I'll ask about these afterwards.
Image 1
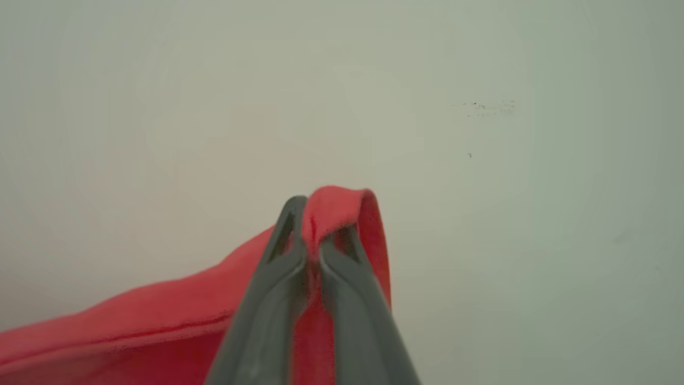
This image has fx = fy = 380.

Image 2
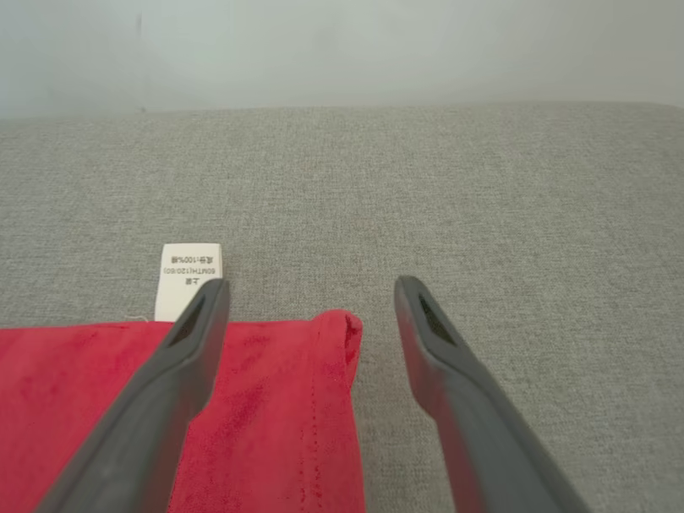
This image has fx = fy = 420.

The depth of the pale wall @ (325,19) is thirty-seven centimetres.
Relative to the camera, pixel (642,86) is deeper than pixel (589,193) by twenty-one centimetres.
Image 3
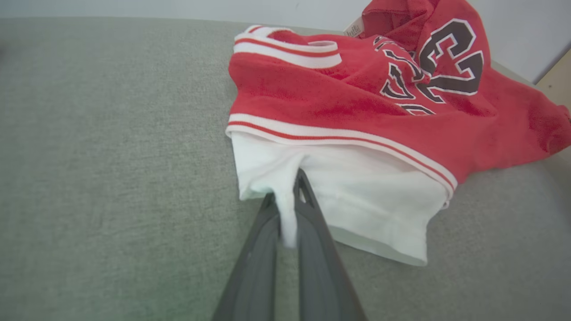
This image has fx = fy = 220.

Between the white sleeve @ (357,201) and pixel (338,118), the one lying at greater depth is pixel (338,118).
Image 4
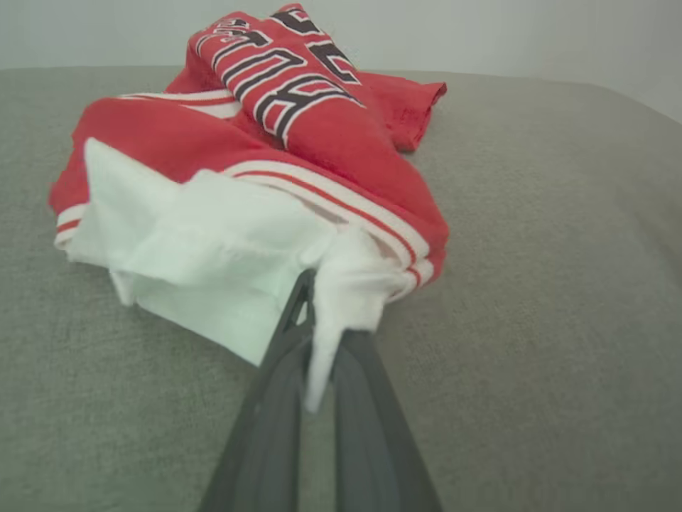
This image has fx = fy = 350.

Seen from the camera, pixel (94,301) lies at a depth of fourteen centimetres.
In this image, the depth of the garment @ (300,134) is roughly fifteen centimetres.
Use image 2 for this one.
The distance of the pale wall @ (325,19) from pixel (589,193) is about twenty-seven centimetres.
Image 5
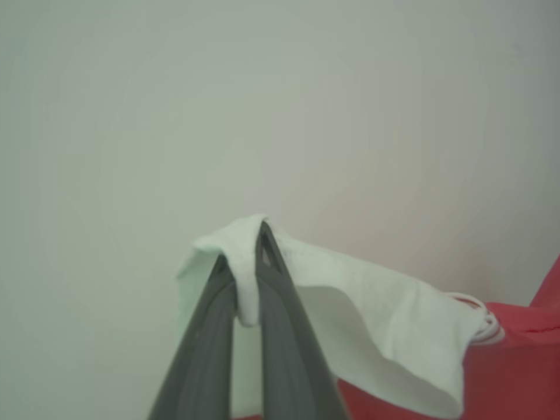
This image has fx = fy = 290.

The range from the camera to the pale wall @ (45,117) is twenty-one centimetres.
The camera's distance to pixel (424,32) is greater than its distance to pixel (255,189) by nine centimetres.
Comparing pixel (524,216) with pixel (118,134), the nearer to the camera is pixel (118,134).
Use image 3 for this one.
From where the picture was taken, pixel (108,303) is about nine centimetres away.
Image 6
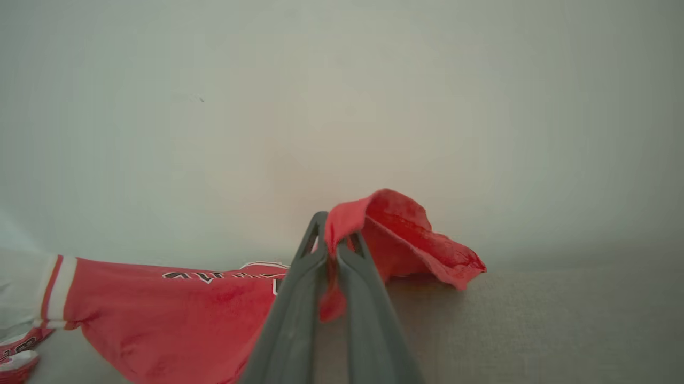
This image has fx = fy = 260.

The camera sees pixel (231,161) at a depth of forty-three centimetres.
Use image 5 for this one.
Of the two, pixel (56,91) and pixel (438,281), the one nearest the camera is pixel (56,91).
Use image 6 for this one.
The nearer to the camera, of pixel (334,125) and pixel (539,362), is pixel (539,362).
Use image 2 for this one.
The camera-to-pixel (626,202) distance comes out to twenty-one centimetres.
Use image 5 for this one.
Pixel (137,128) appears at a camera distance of twenty-four centimetres.
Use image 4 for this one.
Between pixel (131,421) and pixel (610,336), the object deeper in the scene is pixel (610,336).
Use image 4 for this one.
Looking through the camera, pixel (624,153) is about thirty-four centimetres away.
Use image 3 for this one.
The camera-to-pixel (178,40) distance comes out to twenty-three centimetres.
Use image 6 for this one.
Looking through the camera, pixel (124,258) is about sixty-seven centimetres away.
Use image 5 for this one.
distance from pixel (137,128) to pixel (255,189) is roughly twelve centimetres
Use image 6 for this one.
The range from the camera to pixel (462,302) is twenty-five centimetres.
